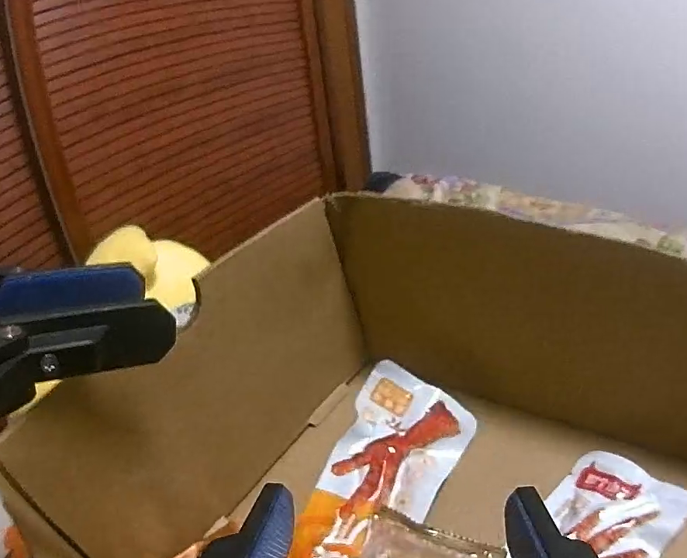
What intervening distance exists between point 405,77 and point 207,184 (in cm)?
136.5

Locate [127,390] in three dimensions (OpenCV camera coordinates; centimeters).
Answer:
(-9.6, 4.5, 19.2)

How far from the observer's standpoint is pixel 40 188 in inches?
27.30

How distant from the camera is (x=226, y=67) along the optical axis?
3.021 ft

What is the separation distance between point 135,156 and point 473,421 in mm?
775

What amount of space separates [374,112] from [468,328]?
81.76 inches

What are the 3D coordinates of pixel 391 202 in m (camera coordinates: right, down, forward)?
(0.026, -0.043, 0.264)

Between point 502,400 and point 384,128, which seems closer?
point 502,400

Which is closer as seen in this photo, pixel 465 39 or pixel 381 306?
pixel 381 306

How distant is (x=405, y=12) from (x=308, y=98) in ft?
3.382

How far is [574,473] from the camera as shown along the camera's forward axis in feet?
0.718

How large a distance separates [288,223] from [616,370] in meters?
0.195

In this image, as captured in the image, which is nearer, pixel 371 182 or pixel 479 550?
pixel 479 550

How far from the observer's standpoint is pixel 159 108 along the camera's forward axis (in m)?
0.817

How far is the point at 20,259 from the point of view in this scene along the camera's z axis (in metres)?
0.686

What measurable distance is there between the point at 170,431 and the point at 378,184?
101.5 centimetres

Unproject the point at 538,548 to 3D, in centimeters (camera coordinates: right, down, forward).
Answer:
(3.8, 5.2, 7.7)

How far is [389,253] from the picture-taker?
27.9cm

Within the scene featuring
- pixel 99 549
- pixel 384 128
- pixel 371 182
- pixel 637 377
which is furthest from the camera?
pixel 384 128

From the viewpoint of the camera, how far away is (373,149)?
2.283 m

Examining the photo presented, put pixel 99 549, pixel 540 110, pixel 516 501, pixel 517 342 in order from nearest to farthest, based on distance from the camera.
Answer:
pixel 516 501, pixel 99 549, pixel 517 342, pixel 540 110

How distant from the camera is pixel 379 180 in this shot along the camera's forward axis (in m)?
1.182

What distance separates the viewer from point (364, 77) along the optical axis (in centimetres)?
210.2
